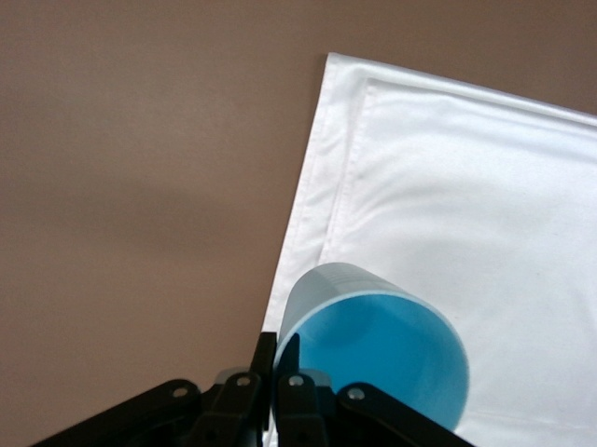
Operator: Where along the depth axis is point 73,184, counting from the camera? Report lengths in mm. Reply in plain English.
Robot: The camera sees point 73,184 at a depth of 380 mm.
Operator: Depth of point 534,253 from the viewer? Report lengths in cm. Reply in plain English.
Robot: Measured from the camera, point 534,253 is 39.9 cm away.
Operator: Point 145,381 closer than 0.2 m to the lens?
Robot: no
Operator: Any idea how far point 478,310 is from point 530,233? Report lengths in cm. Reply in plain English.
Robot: The distance separating point 478,310 and point 530,233 is roughly 10.3 cm.
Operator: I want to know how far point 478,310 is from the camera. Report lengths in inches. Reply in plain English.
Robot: The z-distance from the camera to point 478,310 is 16.2 in.
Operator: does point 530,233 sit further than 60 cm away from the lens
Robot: no
